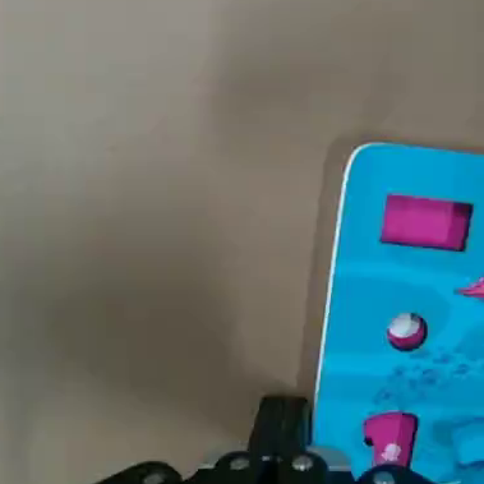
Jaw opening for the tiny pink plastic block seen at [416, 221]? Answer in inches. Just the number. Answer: 0.5
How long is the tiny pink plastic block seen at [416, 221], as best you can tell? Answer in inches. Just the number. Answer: 1.0
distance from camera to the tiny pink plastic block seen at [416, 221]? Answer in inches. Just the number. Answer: 5.5
